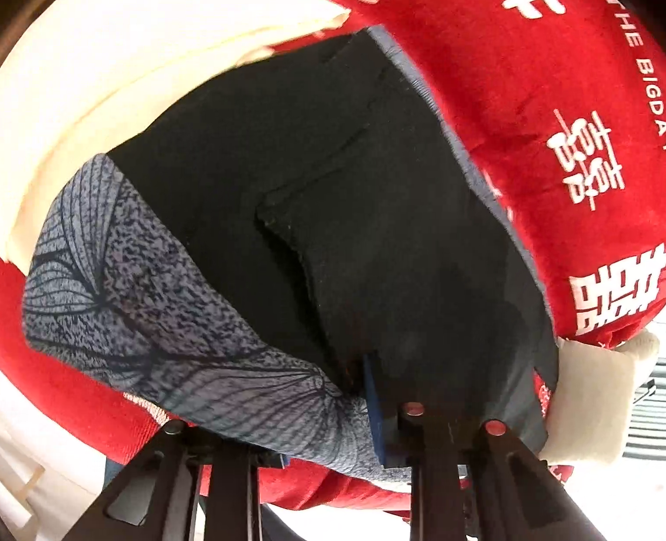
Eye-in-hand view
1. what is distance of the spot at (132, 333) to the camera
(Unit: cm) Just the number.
6
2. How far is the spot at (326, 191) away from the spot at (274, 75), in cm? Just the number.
7
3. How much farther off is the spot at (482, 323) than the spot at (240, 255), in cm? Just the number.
10
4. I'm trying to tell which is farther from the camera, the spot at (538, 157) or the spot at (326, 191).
spot at (538, 157)
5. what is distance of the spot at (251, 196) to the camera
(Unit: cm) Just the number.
9
